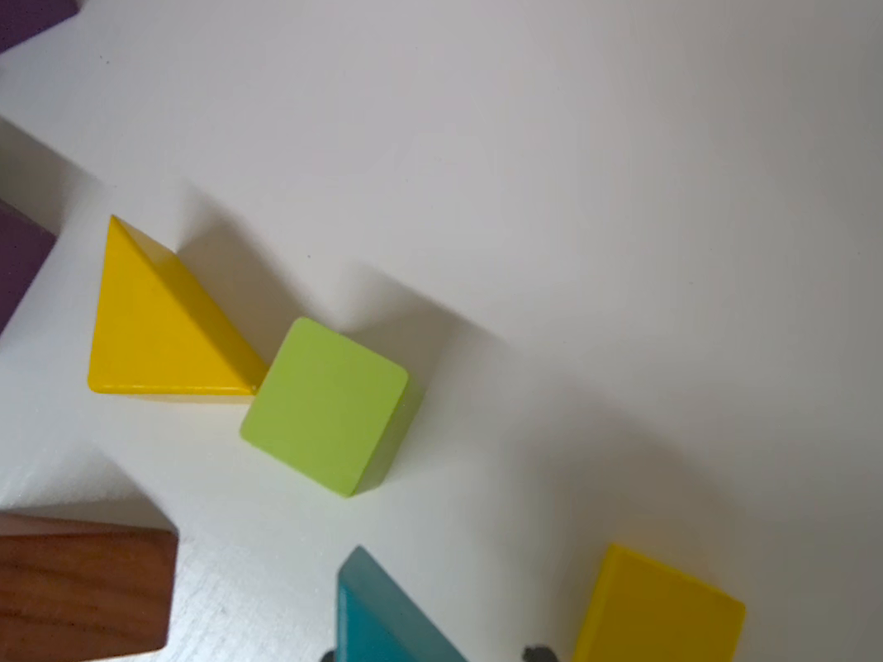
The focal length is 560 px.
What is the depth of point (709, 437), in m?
0.15
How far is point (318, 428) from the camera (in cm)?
12.5
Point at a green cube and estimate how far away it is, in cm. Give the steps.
Pixel: (332, 409)
Opposite edges: (301, 472), (365, 348)
Size in pixels = √((365 − 301)² + (472 − 348)²) = 140 px
Actual size ≈ 3.0 cm
Depth = focal length × actual size ÷ size in pixels = 560 × 3.0 ÷ 140 = 12.0 cm
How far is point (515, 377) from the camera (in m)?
0.15
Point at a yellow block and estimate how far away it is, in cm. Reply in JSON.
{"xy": [167, 344], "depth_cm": 13.2}
